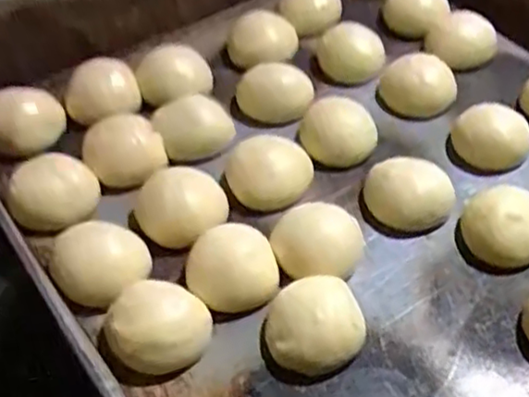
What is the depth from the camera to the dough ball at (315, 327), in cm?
32.4
